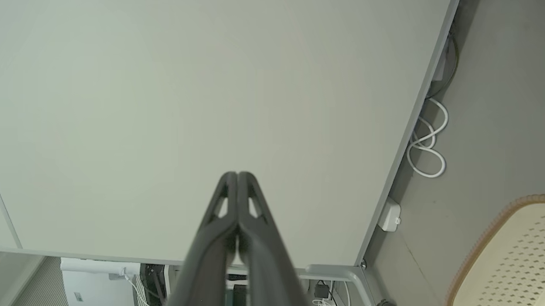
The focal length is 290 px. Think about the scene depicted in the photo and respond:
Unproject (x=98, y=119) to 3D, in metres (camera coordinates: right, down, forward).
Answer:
(-0.444, -0.086, 0.684)

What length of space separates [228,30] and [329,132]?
352 millimetres

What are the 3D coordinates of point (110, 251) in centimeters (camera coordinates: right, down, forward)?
(-55.2, 33.6, 90.1)

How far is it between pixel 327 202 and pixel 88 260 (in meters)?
0.892

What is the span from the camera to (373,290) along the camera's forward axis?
1032mm

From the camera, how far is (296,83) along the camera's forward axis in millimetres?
695

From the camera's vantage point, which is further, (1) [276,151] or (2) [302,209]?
(2) [302,209]

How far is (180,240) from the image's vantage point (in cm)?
90.2

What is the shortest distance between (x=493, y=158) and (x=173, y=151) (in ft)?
2.378

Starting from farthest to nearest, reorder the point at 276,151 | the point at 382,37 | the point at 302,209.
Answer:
the point at 302,209, the point at 276,151, the point at 382,37

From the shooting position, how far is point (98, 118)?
2.239ft

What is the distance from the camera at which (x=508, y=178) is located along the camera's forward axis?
572mm

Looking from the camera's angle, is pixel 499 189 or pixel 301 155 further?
pixel 301 155

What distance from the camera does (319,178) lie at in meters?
0.831

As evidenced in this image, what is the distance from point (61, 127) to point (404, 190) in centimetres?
98.5

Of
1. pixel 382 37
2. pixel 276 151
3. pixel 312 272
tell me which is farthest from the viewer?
pixel 312 272

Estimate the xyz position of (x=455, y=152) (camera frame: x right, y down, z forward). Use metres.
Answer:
(0.428, -0.001, 0.711)

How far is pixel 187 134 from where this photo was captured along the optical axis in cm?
72.8

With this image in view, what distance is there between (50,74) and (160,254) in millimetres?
632

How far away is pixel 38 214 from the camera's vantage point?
0.805 meters

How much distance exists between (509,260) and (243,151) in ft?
1.853

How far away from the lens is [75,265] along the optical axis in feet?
3.208

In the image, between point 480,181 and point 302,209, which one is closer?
point 480,181
